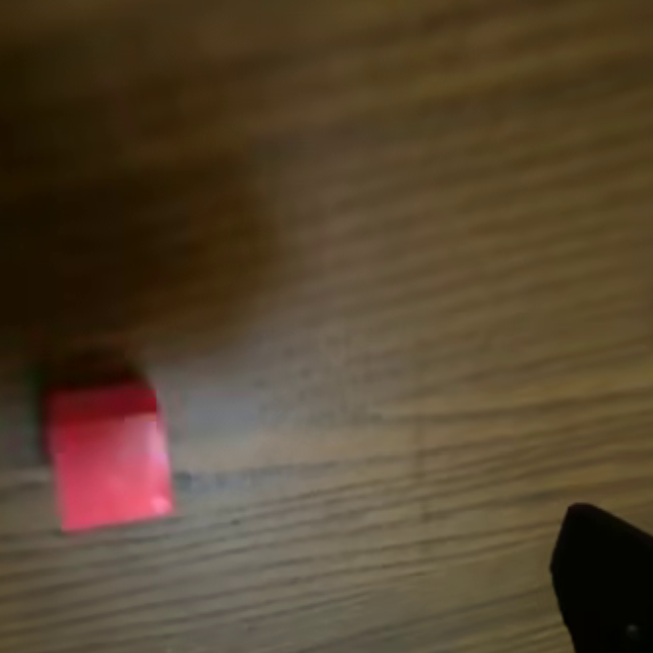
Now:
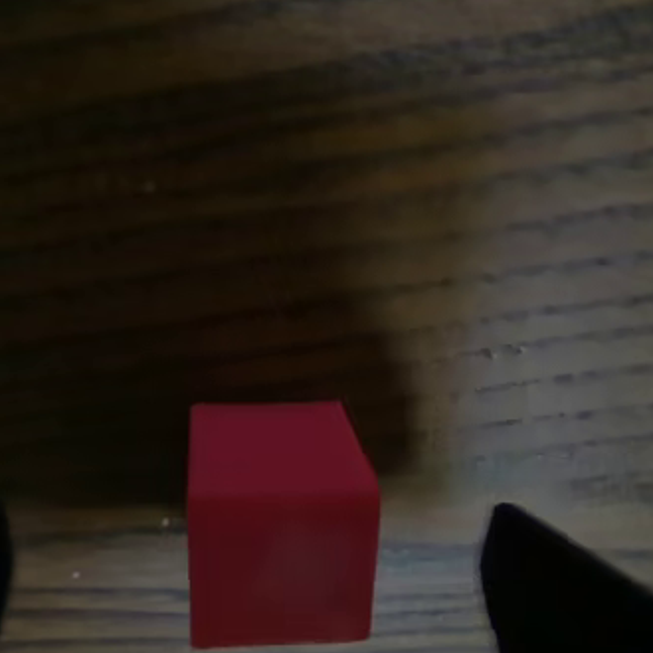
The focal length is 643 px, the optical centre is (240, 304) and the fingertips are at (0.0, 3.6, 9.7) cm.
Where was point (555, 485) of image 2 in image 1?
[297, 421]
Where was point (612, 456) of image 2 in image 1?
[328, 397]
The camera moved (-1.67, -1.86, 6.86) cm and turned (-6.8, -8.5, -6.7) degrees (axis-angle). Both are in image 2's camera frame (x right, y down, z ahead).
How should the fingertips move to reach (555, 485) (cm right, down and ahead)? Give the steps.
Match in image 1: (297, 421)
Lens distortion: small
Corrected for the turn = (297, 421) rotated by (6.8, 8.5, 6.7) degrees = (384, 357)
Parallax in x = 384 - 555 = -171 px
Pixels from centre = 384 - 240 = 144 px
Depth = (focal length * move right - pixels from centre * move ahead) / parallax = (643 * (-1.67) - 144 * 6.86) / (-171) = (-1073.81 - 987.84) / (-171) = -2061.65 / (-171) = 12.1 cm
Right of the camera = (x - centre x) * depth / focal length = (555 - 240) * 12.1 / 643 = 5.9 cm
Down from the camera = (y - centre y) * depth / focal length = (485 - 304) * 12.1 / 643 = 3.4 cm
From the fingertips = (right, down, depth) - fingertips = (5.9, 3.4, 12.1) - (0.0, 3.6, 9.7) = (5.9, -0.2, 2.4) cm
Between the fingers? no
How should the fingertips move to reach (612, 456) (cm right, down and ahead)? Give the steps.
Match in image 1: (328, 397)
Lens distortion: small
Corrected for the turn = (328, 397) rotated by (6.8, 8.5, 6.7) degrees = (419, 337)
Parallax in x = 419 - 612 = -193 px
Pixels from centre = 419 - 240 = 179 px
Depth = (focal length * move right - pixels from centre * move ahead) / parallax = (643 * (-1.67) - 179 * 6.86) / (-193) = (-1073.81 - 1227.94) / (-193) = -2301.75 / (-193) = 11.9 cm
Right of the camera = (x - centre x) * depth / focal length = (612 - 240) * 11.9 / 643 = 6.9 cm
Down from the camera = (y - centre y) * depth / focal length = (456 - 304) * 11.9 / 643 = 2.8 cm
From the fingertips = (right, down, depth) - fingertips = (6.9, 2.8, 11.9) - (0.0, 3.6, 9.7) = (6.9, -0.8, 2.2) cm
Between the fingers? no
